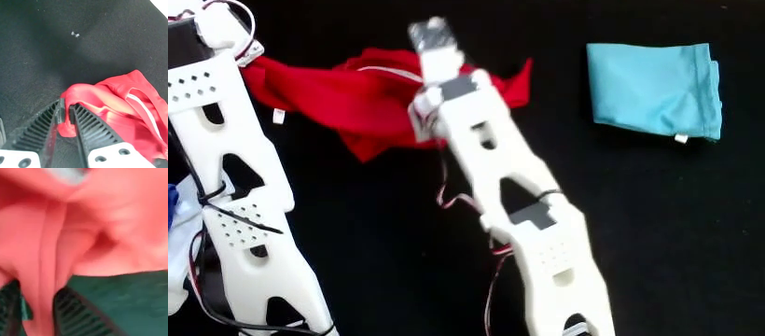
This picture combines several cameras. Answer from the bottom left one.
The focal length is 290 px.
> The spot at pixel column 70, row 307 and the spot at pixel column 142, row 300: which of them is farther from the lens?
the spot at pixel column 142, row 300
> Depth estimate for the spot at pixel column 6, row 299, please. Report lengths in millimeters.
approximately 106mm
> What's the range from the camera to the spot at pixel column 94, row 259 in millimeters?
approximately 127mm
> Tell me the distance from the camera to the spot at pixel column 155, row 217. Report lengths in millimeters.
approximately 123mm
